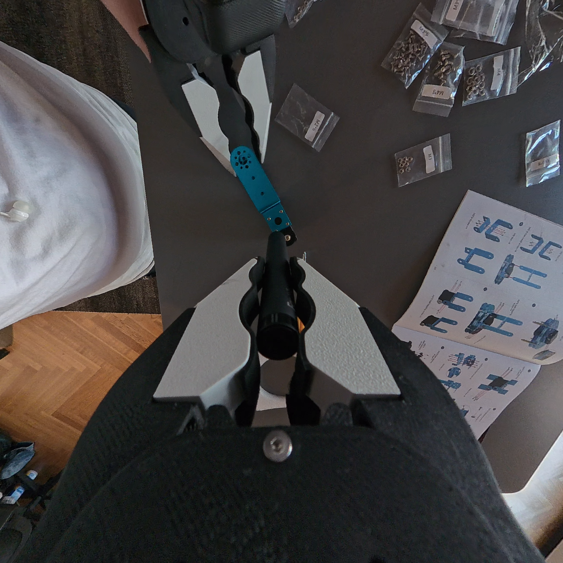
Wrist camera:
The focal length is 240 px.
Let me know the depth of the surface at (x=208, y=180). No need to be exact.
Approximately 29cm.
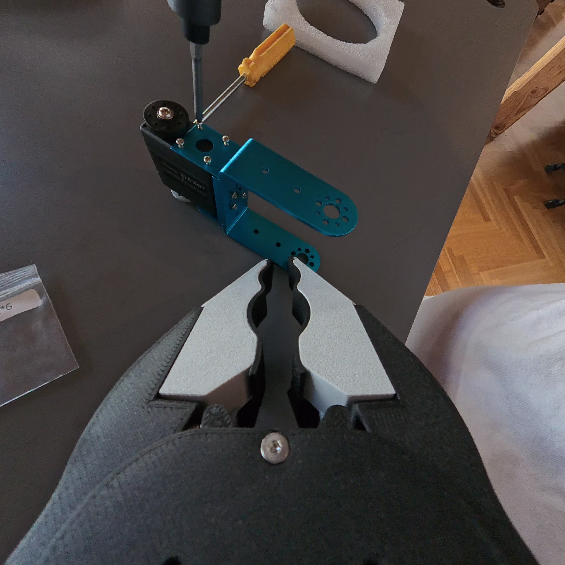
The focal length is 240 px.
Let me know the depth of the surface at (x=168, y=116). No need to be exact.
Approximately 11cm.
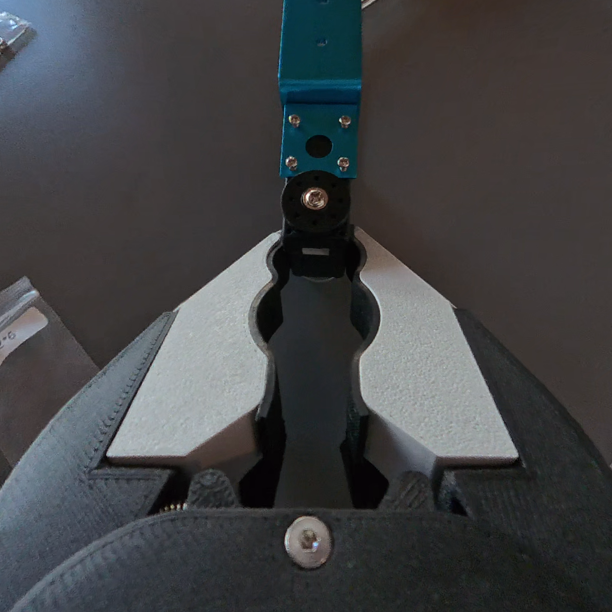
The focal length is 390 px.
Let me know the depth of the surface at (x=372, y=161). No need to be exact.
Approximately 17cm.
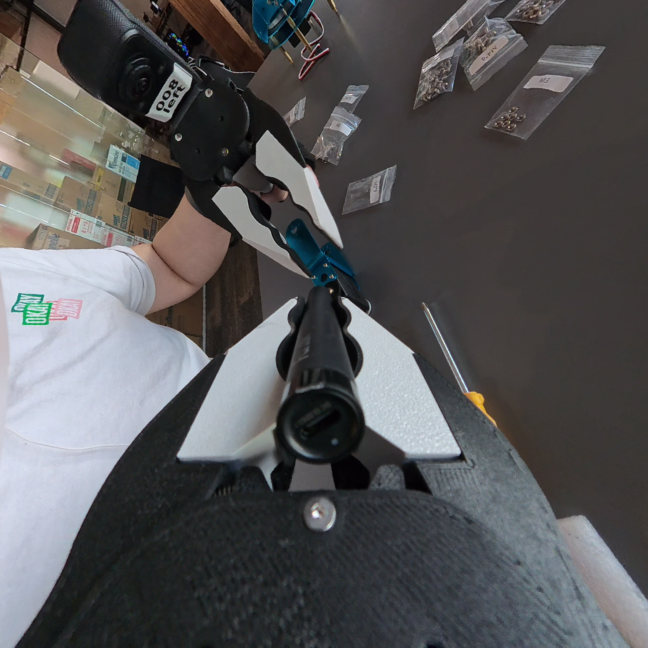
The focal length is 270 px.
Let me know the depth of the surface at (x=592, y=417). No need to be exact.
Approximately 15cm.
